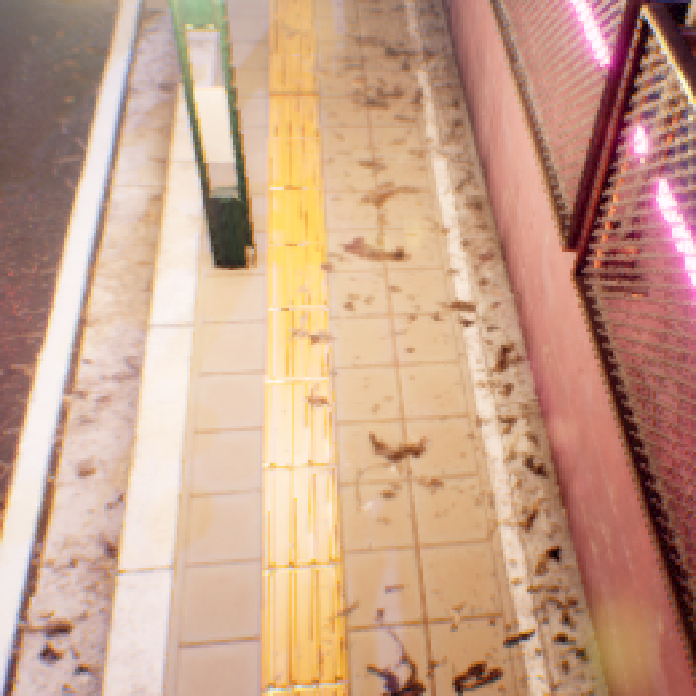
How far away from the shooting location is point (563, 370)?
12.4ft

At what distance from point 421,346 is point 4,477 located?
2123mm

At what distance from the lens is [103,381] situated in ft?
15.4

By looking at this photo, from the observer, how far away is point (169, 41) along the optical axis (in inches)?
267

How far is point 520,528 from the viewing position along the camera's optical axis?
3870 millimetres

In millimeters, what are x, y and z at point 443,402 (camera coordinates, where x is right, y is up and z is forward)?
(505, -275, 4329)

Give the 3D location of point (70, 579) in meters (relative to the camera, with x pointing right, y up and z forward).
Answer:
(-1.19, -1.02, 4.01)

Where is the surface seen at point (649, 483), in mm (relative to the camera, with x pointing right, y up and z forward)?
(996, -442, 2712)

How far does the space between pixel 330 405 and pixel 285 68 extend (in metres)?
2.99

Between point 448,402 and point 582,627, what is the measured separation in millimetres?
1286

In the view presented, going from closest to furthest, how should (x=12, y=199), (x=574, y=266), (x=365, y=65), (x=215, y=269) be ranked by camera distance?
(x=574, y=266) → (x=215, y=269) → (x=12, y=199) → (x=365, y=65)

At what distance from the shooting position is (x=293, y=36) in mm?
6487

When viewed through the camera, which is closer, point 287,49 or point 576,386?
point 576,386

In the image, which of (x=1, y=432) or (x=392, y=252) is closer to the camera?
(x=1, y=432)

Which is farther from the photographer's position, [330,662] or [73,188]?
[73,188]

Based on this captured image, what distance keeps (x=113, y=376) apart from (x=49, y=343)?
1.46 ft

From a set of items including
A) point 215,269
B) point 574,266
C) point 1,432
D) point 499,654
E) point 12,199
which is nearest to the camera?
point 574,266

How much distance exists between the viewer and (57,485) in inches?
170

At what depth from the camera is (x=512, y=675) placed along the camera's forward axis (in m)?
3.46

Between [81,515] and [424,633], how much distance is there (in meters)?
1.71

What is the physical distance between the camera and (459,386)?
4389 millimetres

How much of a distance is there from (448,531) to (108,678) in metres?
1.49

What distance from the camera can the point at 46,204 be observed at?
560cm
